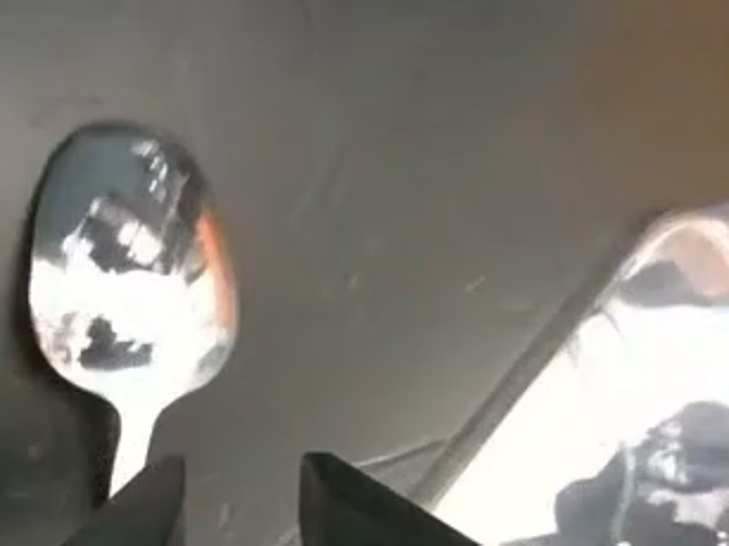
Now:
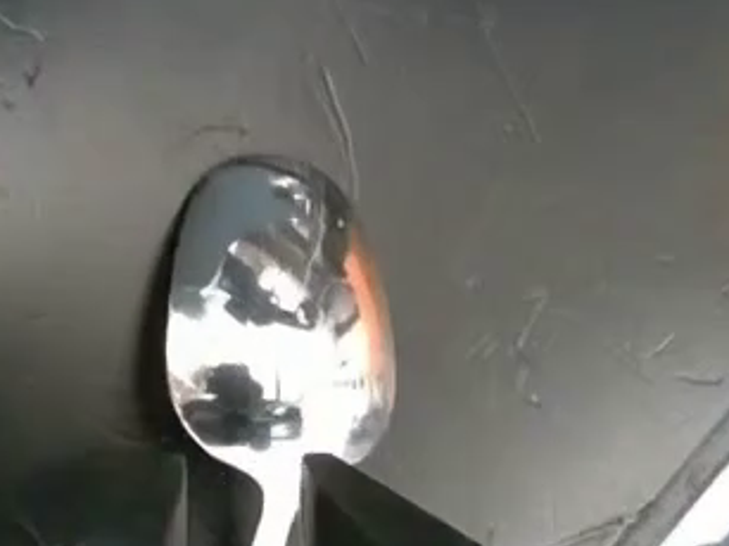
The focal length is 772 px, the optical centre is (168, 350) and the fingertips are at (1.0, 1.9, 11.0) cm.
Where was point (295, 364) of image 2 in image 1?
[151, 310]
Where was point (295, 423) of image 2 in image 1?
[147, 356]
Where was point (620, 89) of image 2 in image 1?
[436, 63]
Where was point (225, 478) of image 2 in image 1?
[91, 406]
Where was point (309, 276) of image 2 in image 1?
[165, 232]
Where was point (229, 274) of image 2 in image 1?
[91, 229]
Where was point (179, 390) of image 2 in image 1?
[44, 328]
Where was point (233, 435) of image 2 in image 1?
[92, 367]
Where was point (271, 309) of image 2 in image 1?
[129, 262]
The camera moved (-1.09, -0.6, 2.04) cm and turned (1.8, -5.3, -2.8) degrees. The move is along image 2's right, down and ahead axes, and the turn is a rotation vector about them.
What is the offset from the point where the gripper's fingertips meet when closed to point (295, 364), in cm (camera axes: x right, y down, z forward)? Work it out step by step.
Same point in image 1: (151, 310)
Lens distortion: small
Without the rotation = (151, 310) rotated by (-1.8, 5.3, 2.8) degrees = (224, 335)
Shift in x = 224 - 295 = -71 px
Pixels from centre = 224 - 168 = 56 px
Depth = (focal length * move right - pixels from centre * move ahead) / shift = (772 * (-1.09) - 56 * 2.04) / (-71) = (-841.48 - 114.24) / (-71) = -955.72 / (-71) = 13.5 cm
Right of the camera = (x - centre x) * depth / focal length = (295 - 168) * 13.5 / 772 = 2.2 cm
Down from the camera = (y - centre y) * depth / focal length = (364 - 350) * 13.5 / 772 = 0.2 cm
From the fingertips = (right, down, depth) - fingertips = (2.2, 0.2, 13.5) - (1.0, 1.9, 11.0) = (1.2, -1.7, 2.5) cm
Would the fingertips close on that exact spot? no
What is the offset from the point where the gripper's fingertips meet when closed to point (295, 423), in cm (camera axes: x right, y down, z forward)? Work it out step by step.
Same point in image 1: (147, 356)
Lens distortion: small
Without the rotation = (147, 356) rotated by (-1.8, 5.3, 2.8) degrees = (218, 381)
Shift in x = 218 - 295 = -77 px
Pixels from centre = 218 - 168 = 50 px
Depth = (focal length * move right - pixels from centre * move ahead) / shift = (772 * (-1.09) - 50 * 2.04) / (-77) = (-841.48 - 102) / (-77) = -943.48 / (-77) = 12.3 cm
Right of the camera = (x - centre x) * depth / focal length = (295 - 168) * 12.3 / 772 = 2.0 cm
Down from the camera = (y - centre y) * depth / focal length = (423 - 350) * 12.3 / 772 = 1.2 cm
From the fingertips = (right, down, depth) - fingertips = (2.0, 1.2, 12.3) - (1.0, 1.9, 11.0) = (1.0, -0.7, 1.3) cm
Would the fingertips close on that exact spot? maybe
